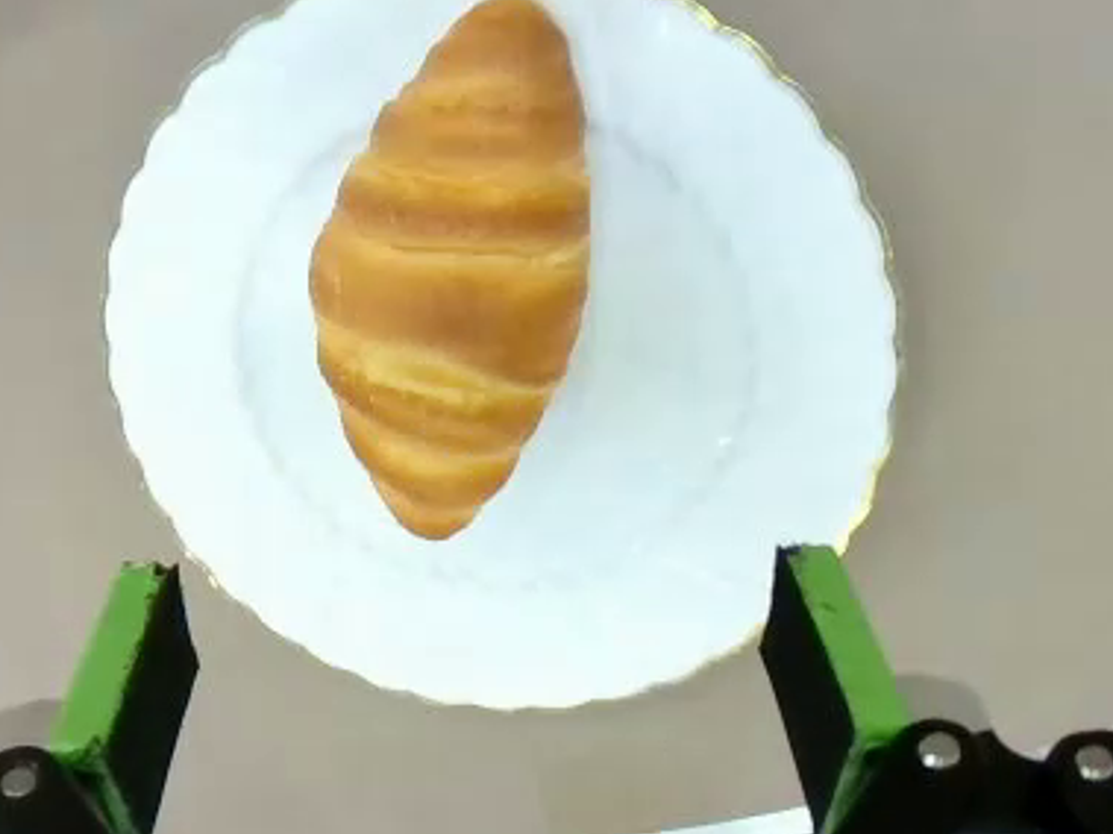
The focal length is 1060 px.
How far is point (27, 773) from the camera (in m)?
0.094
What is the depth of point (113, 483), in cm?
33.3
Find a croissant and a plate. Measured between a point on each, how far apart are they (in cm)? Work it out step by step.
Croissant: at (447, 271), depth: about 24.0 cm
Plate: at (715, 424), depth: about 28.1 cm
Gap across the image: about 8.4 cm
Depth gap = 28.1 - 24.0 = 4.1 cm
Straight-line distance = sqrt(gap across the image^2 + depth gap^2) = sqrt(8.4^2 + 4.1^2) = 9.3 cm
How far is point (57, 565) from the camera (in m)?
0.348
